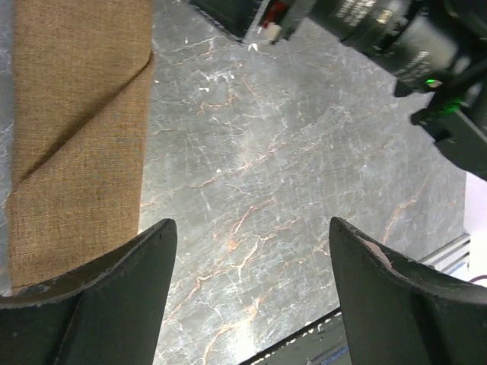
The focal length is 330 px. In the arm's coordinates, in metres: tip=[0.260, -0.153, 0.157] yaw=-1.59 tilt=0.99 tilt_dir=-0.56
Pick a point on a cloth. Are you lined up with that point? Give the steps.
Cloth: at (83, 60)
Where the gripper would land if lowered straight down: (138, 195)
Error right in the picture ≈ -0.043 m
Error up in the picture ≈ 0.093 m
Picture right, in the arm's axes = (cos(yaw), sin(yaw)) = (cos(-1.59), sin(-1.59)) = (-0.019, -1.000)
Picture up, in the arm's axes = (-sin(yaw), cos(yaw)) = (1.000, -0.019)
Move = error right × picture right + error up × picture up = -0.043 × (-0.019, -1.000) + 0.093 × (1.000, -0.019) = (0.094, 0.041) m
Target = tip + move = (0.260, -0.153) + (0.094, 0.041) = (0.354, -0.112) m
Distance to move = √(0.094² + 0.041²) = 0.103 m
Lined up (within 0.02 m)? 0.103 ≥ 0.02, so no
